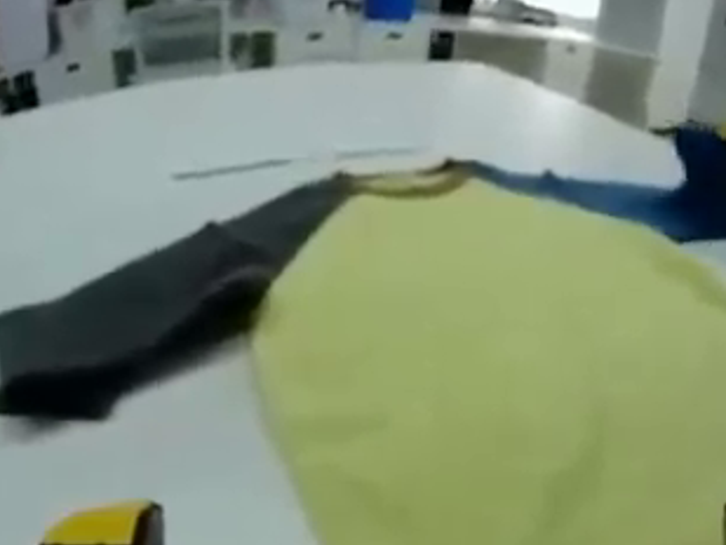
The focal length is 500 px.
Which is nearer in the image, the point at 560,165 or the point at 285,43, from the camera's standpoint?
the point at 560,165

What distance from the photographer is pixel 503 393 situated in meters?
0.245

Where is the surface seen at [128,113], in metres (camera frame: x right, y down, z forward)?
(-0.403, -0.266, 0.746)

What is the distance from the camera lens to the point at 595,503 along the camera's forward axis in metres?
0.185

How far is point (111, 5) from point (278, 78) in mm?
1665

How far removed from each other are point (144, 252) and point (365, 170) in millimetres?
238

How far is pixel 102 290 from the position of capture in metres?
0.324

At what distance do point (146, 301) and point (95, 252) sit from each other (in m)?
0.105

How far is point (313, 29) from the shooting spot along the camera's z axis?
222.0 centimetres

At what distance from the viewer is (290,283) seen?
33.3 centimetres

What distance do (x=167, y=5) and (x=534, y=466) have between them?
237.7 centimetres

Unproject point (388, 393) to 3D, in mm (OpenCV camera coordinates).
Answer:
(12, 61, 248)

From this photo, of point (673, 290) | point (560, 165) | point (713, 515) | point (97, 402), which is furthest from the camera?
point (560, 165)

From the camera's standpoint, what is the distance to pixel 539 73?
9.037 feet

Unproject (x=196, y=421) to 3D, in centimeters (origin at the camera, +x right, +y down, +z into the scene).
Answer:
(-8.6, 7.3, 23.4)

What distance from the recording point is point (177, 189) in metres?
0.470

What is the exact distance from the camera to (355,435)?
226 mm

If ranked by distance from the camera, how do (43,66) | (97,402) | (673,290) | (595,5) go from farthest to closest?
(595,5), (43,66), (673,290), (97,402)

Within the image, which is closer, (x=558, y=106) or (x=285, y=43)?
(x=558, y=106)

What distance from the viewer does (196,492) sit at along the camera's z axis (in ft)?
0.651

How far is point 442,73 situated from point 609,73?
11.575ft

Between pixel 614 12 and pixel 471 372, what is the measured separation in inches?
182.21

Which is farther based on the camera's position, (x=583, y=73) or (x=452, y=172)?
(x=583, y=73)
